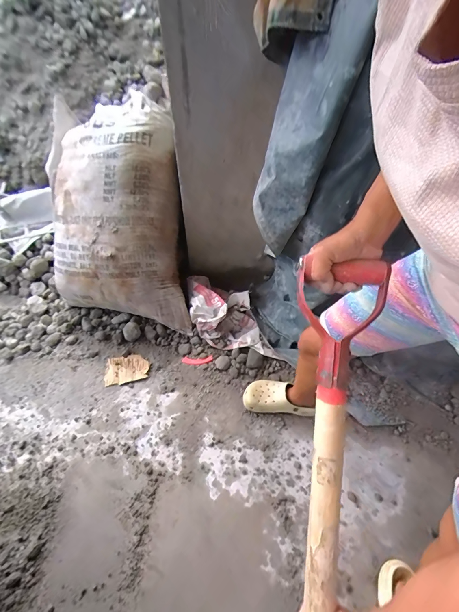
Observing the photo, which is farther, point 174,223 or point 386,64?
point 174,223

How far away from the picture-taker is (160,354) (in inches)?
43.75

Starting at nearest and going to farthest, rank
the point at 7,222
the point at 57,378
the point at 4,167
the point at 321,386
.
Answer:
1. the point at 321,386
2. the point at 57,378
3. the point at 7,222
4. the point at 4,167

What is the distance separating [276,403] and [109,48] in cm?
189.6

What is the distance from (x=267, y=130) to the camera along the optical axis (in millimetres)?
920

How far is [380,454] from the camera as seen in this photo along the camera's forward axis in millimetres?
883

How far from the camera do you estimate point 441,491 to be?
0.80m

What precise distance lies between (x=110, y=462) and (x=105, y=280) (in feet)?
1.90

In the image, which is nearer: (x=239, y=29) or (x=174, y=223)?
(x=239, y=29)

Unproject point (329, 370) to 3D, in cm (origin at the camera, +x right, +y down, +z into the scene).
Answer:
(12.2, 7.9, 35.0)

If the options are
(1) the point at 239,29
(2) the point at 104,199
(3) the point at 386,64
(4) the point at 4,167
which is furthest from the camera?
(4) the point at 4,167

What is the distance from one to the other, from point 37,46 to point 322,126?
1682 millimetres

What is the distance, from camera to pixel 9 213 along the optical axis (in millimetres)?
1306

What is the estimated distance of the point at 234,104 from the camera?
2.763ft

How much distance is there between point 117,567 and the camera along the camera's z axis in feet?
2.30

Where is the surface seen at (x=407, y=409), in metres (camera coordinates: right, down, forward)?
(0.590, 0.345, 0.949)

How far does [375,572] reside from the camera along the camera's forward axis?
2.271 feet

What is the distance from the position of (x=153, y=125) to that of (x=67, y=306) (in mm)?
801

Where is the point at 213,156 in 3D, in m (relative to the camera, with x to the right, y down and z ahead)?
(-0.051, -0.490, 0.939)

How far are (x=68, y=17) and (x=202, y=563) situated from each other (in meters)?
2.34

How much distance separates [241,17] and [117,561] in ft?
4.54

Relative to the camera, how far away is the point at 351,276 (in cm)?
36.7

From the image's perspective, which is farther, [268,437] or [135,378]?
[135,378]
